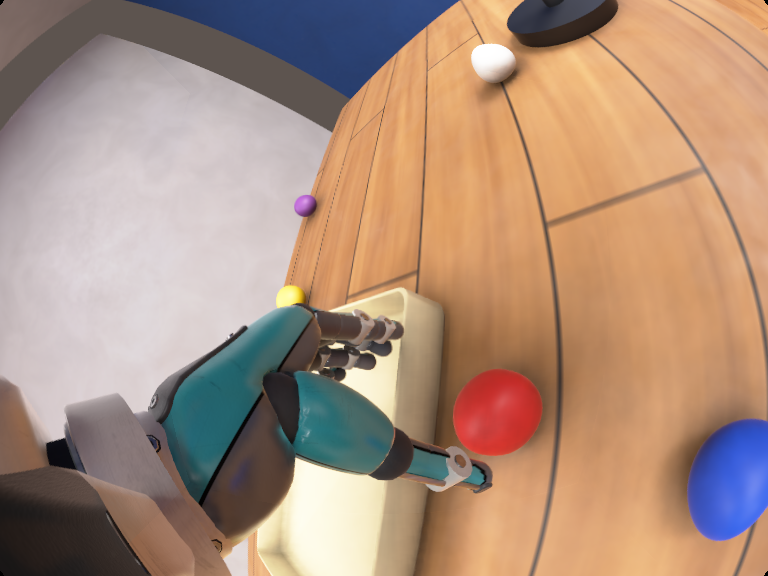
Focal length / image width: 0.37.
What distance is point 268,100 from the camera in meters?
1.975

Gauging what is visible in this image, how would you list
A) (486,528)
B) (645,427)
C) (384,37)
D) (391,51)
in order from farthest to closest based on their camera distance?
1. (391,51)
2. (384,37)
3. (486,528)
4. (645,427)

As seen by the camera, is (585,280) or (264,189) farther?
(264,189)

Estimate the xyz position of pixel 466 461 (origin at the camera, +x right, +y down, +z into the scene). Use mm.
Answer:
(25, 52, 72)

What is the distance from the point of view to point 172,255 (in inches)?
53.19

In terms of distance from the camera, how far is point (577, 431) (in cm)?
9.2

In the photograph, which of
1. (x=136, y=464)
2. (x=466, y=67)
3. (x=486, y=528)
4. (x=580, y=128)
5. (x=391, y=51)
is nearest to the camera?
(x=136, y=464)

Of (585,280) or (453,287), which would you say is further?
(453,287)

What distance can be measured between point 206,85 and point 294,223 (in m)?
1.472

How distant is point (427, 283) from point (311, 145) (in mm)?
2403

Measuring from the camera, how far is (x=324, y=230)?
1.347 feet

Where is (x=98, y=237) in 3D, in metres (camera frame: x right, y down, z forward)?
(-1.630, -0.288, 1.042)

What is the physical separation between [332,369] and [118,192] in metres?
1.981

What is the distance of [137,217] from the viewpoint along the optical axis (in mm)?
1225

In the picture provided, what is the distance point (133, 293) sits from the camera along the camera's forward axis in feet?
3.804

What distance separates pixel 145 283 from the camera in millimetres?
1217

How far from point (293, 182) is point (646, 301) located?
2220mm

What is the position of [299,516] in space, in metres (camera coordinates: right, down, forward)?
(-0.086, 0.234, 0.220)

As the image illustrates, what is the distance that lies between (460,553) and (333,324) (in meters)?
0.143

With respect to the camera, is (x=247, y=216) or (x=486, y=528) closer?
(x=486, y=528)

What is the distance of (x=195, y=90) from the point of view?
1541mm

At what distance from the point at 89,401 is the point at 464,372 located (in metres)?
0.159

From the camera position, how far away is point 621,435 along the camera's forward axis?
3.00 inches
